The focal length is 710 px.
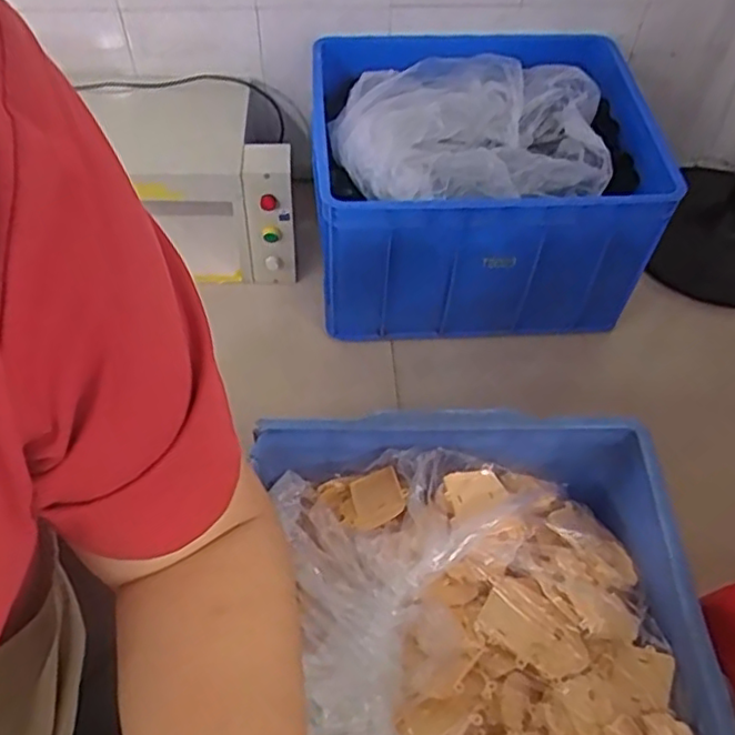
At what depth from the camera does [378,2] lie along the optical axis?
1321 mm

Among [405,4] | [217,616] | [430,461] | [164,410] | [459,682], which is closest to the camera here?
[164,410]

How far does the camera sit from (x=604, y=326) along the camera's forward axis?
137.9 centimetres

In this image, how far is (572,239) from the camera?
1.173m

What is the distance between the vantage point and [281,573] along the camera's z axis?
32.2cm

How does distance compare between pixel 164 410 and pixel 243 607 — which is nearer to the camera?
pixel 164 410

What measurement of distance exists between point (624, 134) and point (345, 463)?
2.920 feet

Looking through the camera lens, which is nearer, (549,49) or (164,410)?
(164,410)

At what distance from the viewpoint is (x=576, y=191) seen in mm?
1169

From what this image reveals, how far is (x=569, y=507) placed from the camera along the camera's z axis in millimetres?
755

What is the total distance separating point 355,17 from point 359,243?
19.46 inches

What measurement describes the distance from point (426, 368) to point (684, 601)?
0.801 meters

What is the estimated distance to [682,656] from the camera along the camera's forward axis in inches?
24.49

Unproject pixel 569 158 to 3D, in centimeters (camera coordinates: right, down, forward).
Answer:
(34.8, -36.1, 122.6)

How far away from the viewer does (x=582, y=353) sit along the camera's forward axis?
151.9cm

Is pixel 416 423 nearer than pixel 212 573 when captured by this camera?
No

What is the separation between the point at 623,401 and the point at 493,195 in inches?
24.84

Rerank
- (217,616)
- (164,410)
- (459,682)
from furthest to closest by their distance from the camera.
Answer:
1. (459,682)
2. (217,616)
3. (164,410)

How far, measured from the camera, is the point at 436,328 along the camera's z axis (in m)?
1.351

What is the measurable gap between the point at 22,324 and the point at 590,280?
3.931 feet

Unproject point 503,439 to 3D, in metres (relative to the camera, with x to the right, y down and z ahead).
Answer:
(0.141, 0.074, 0.739)

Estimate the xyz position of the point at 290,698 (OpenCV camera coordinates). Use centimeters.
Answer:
(-2.9, 12.6, 27.1)

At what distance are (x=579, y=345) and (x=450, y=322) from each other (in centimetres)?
33.9
